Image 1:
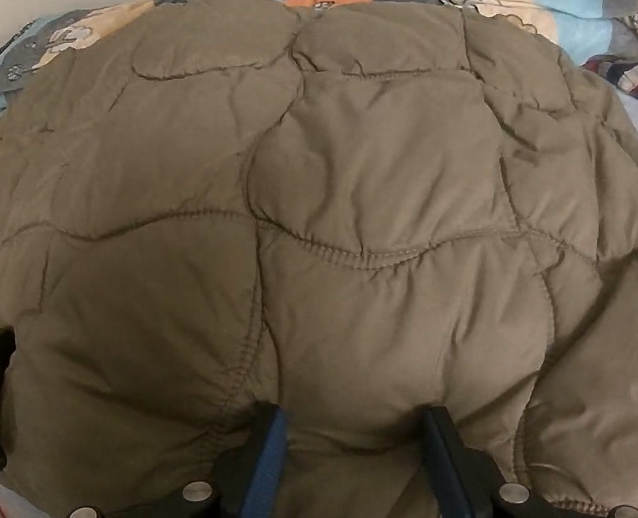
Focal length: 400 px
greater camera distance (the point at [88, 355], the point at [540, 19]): the point at [540, 19]
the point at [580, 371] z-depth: 10 centimeters
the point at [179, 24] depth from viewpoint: 20 centimeters
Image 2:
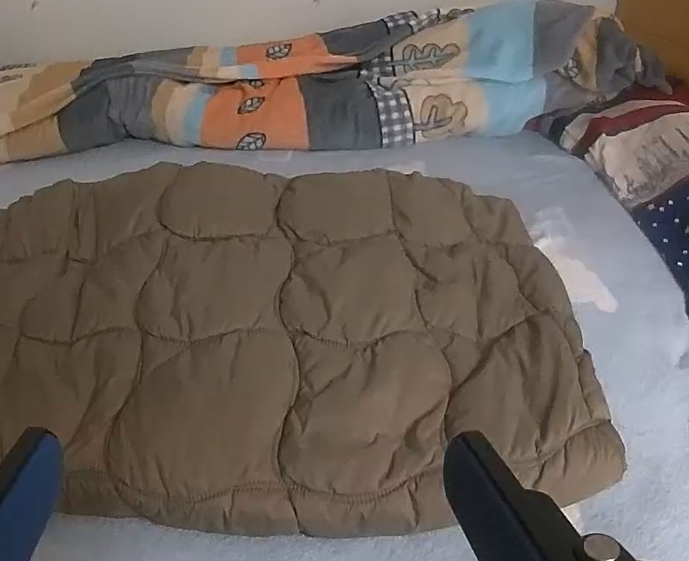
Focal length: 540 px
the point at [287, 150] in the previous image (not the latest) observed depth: 13 centimeters
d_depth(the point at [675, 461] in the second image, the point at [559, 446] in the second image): 7 centimeters
